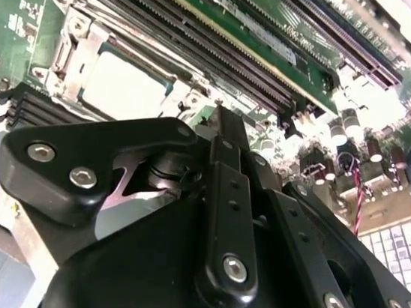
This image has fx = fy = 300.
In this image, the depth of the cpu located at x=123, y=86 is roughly 0.16 meters.
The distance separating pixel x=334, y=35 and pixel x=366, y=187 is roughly 0.10 meters.
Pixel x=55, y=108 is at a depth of 0.19 meters.
